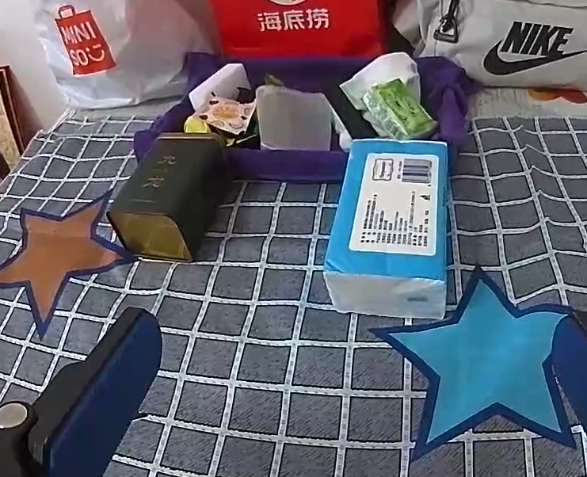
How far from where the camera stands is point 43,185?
0.584 metres

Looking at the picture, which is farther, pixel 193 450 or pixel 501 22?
pixel 501 22

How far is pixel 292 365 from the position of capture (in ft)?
1.200

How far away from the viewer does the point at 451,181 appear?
47.8cm

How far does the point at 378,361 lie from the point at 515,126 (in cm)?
34.0

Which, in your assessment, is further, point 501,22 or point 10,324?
point 501,22

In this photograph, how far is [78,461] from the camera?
0.253ft

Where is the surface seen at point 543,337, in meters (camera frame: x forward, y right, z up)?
(0.330, 0.186, -0.080)

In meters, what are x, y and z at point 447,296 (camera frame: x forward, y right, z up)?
(0.386, 0.125, -0.050)

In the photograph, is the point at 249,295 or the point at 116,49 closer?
the point at 249,295

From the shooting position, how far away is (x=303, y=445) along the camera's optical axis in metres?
0.324

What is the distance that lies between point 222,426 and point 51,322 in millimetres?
206

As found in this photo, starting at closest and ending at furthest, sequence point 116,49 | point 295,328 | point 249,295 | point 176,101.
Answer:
point 295,328 → point 249,295 → point 116,49 → point 176,101

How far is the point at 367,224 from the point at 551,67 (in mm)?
378

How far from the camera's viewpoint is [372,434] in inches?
12.61

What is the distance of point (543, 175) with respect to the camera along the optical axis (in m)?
0.455

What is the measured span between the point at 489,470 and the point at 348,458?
96 mm

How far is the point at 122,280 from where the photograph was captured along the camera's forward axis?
45.7 centimetres

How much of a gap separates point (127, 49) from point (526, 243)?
534 millimetres

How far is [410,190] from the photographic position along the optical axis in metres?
0.395

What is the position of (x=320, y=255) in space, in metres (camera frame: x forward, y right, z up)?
(0.440, 0.024, -0.015)

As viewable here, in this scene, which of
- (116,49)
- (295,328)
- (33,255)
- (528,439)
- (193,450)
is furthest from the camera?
(116,49)

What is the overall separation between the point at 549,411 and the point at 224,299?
27.8 cm
